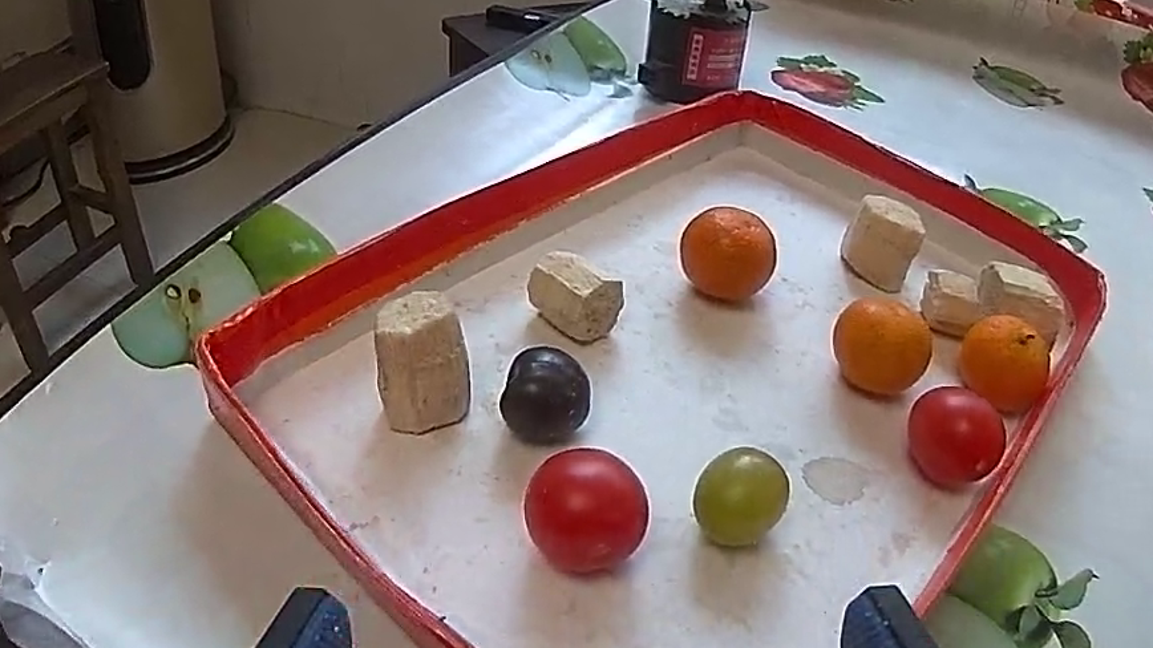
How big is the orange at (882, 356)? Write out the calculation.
Actual span ≈ 3.3 cm
Edges: (882, 298), (882, 396)
Apparent span = 396 − 298 = 98 px
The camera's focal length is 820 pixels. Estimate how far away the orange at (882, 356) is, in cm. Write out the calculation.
Depth = focal length × actual span / apparent span = 820 × 3.3 / 98 = 27.6 cm
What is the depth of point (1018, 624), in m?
0.213
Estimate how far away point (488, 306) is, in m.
0.295
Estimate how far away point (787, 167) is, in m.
0.395
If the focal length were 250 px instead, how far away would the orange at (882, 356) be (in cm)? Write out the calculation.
Depth = focal length × actual span / apparent span = 250 × 3.3 / 98 = 8.4 cm
